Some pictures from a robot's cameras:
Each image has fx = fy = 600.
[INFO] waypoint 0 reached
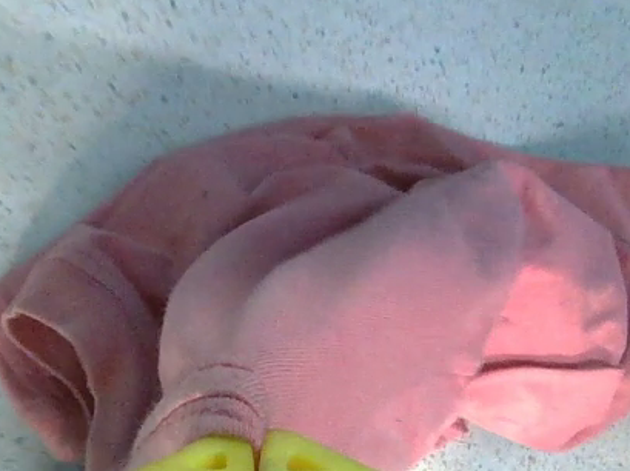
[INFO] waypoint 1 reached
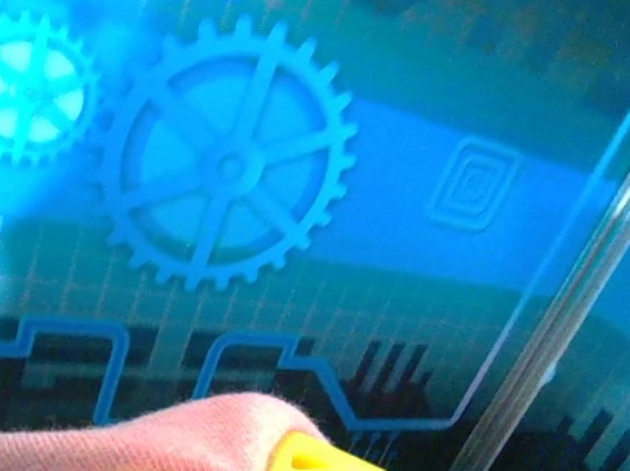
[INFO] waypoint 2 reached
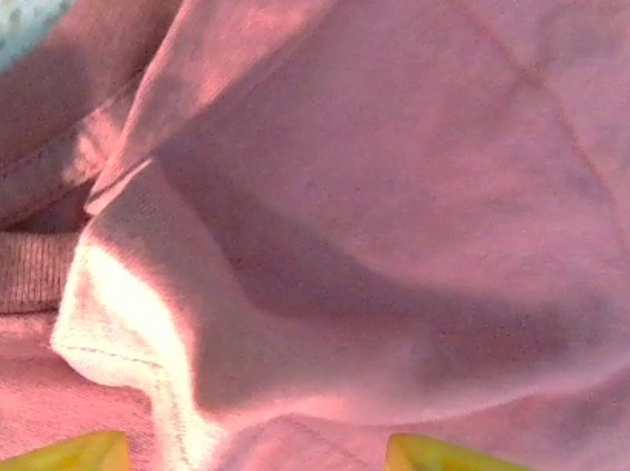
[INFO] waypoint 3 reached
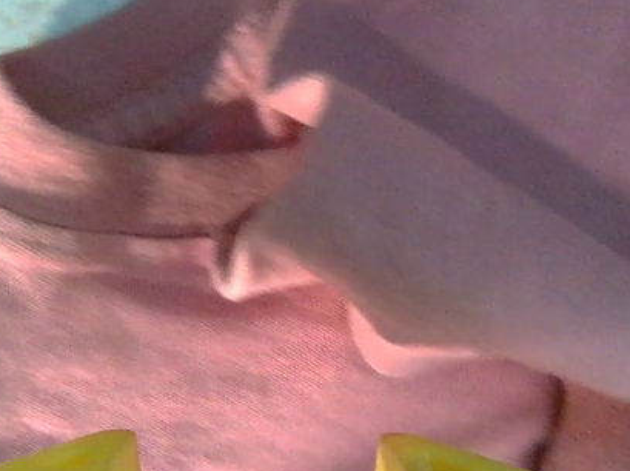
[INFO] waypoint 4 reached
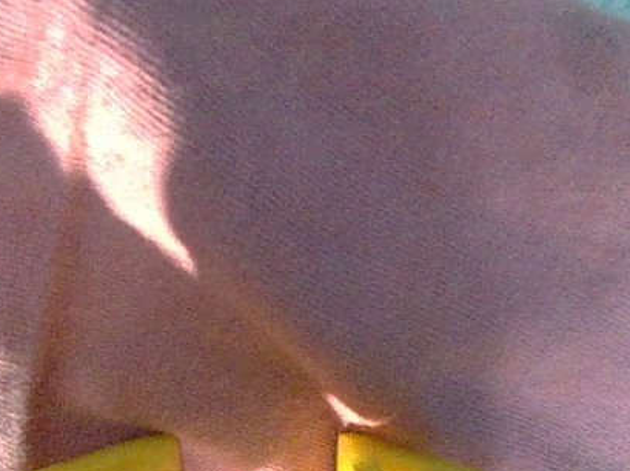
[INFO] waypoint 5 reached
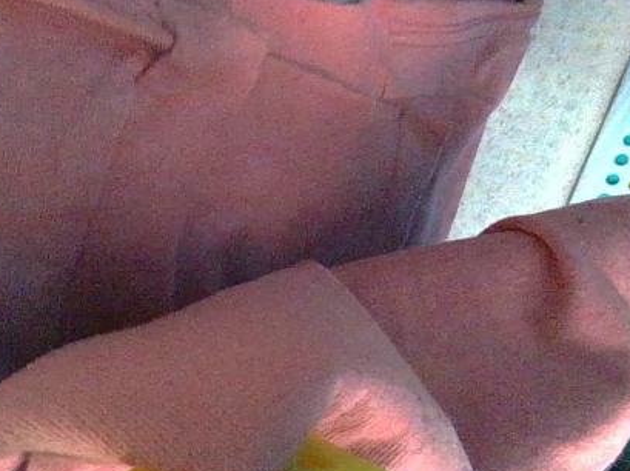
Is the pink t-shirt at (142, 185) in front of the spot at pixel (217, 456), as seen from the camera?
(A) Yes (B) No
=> B
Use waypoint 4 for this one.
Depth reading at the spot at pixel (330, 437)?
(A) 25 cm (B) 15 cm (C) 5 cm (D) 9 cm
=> D
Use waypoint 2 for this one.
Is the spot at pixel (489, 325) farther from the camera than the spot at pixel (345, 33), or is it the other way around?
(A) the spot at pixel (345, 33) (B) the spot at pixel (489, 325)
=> B
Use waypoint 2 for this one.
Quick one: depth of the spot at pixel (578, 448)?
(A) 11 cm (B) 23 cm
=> B
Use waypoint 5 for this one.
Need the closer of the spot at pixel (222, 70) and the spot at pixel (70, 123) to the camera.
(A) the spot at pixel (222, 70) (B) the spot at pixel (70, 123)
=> B
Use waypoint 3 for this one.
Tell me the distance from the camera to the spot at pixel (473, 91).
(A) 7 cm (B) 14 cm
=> B
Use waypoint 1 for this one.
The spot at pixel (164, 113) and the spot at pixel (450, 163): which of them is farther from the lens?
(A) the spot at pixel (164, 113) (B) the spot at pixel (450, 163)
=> B
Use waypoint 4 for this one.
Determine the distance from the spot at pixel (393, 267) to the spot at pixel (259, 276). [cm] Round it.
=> 2 cm
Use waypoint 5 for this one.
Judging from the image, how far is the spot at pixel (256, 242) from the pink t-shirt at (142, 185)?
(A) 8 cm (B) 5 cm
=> B
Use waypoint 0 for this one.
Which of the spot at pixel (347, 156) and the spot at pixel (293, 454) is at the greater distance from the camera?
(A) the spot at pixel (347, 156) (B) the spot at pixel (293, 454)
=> A
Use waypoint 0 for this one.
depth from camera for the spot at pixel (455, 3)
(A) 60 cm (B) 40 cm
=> B
